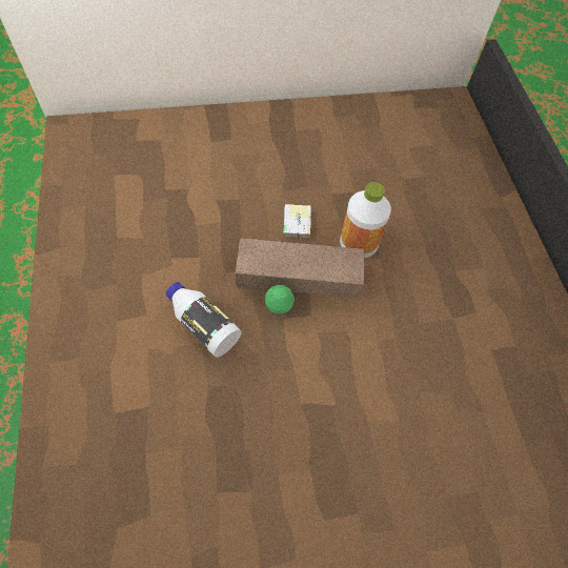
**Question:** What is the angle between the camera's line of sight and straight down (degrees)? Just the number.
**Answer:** 30

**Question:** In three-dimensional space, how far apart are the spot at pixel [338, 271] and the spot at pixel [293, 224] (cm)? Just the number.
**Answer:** 14.0

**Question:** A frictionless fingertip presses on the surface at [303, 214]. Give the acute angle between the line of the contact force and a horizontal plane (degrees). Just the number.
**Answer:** 90

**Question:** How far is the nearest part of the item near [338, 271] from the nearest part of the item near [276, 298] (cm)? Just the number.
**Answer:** 0.5

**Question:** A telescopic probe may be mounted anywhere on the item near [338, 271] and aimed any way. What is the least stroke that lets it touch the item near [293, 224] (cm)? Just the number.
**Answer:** 4.3

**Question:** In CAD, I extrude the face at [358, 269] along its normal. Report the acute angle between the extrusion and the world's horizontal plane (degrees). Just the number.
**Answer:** 89

